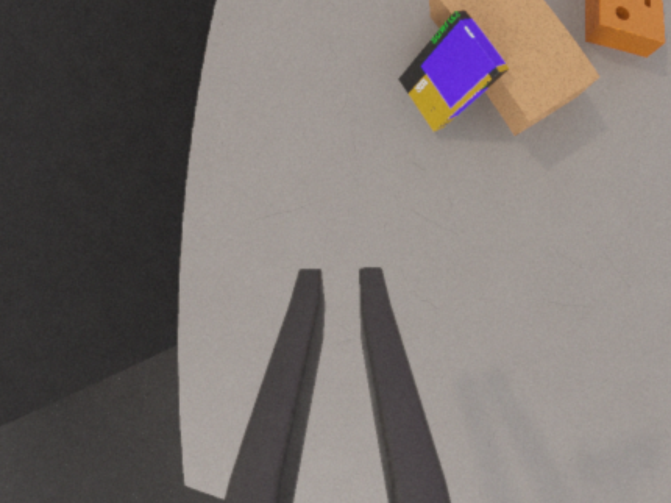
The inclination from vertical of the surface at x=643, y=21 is 90 degrees.
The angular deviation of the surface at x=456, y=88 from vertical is 39 degrees.
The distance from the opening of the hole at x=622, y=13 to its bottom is 0.011 m.
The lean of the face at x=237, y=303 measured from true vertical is 90 degrees.
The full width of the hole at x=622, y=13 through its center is 0.013 m.
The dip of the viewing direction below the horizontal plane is 76 degrees.
